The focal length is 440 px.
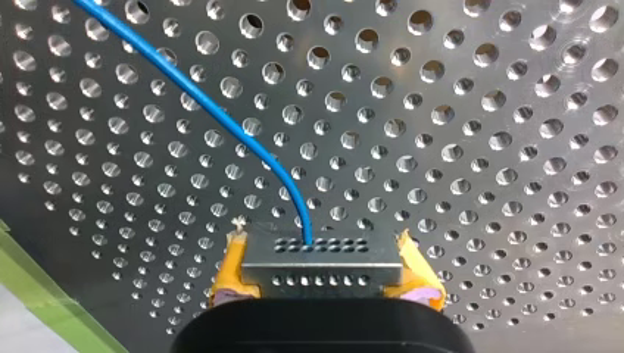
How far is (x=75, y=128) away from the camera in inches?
8.30

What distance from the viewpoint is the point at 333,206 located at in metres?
0.23

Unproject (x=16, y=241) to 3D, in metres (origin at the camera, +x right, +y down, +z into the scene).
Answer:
(-0.180, 0.032, 0.269)

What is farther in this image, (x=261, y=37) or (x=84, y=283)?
(x=84, y=283)

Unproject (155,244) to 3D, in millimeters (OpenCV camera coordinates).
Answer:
(-92, 32, 257)

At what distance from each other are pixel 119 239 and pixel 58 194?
4.0 centimetres

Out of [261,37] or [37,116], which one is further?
[37,116]

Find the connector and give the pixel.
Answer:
(295, 258)

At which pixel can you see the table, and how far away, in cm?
[477,147], 19.5 cm

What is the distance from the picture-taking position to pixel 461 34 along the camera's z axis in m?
0.17

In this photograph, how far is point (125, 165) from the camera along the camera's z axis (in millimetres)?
222

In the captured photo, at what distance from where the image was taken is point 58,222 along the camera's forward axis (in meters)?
0.25

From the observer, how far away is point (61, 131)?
0.21m

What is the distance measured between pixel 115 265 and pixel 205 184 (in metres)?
0.10

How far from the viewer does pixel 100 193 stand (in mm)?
236

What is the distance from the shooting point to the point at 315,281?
116mm

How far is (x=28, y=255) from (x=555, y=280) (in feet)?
1.02

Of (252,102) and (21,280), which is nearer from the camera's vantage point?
(252,102)

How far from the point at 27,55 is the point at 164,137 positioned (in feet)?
0.21
